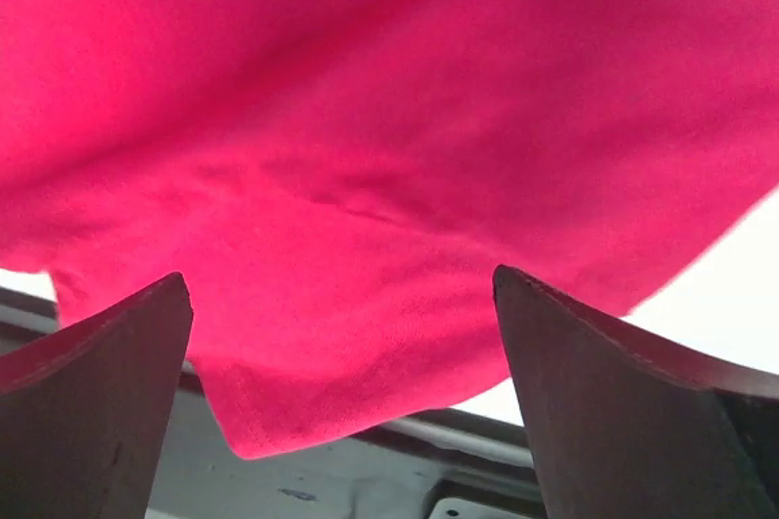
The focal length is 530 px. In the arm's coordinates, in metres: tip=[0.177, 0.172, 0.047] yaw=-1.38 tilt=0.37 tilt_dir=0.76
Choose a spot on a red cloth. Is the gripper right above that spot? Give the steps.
Red cloth: at (326, 102)
Going straight down, the gripper lands at: (378, 179)
Error right in the image: about -0.020 m
Error up in the image: about 0.029 m
Image right, in the arm's axes = (cos(yaw), sin(yaw)) = (cos(-1.38), sin(-1.38)) = (0.190, -0.982)
Image up, in the arm's axes = (-sin(yaw), cos(yaw)) = (0.982, 0.190)
Move = error right * image right + error up * image up = -0.020 * (0.190, -0.982) + 0.029 * (0.982, 0.190) = (0.025, 0.025) m
New position = tip + move = (0.177, 0.172) + (0.025, 0.025) = (0.202, 0.197) m
Distance to move = sqrt(0.025^2 + 0.025^2) = 0.035 m
Lined up (within 0.02 m)? 0.035 >= 0.02, so no
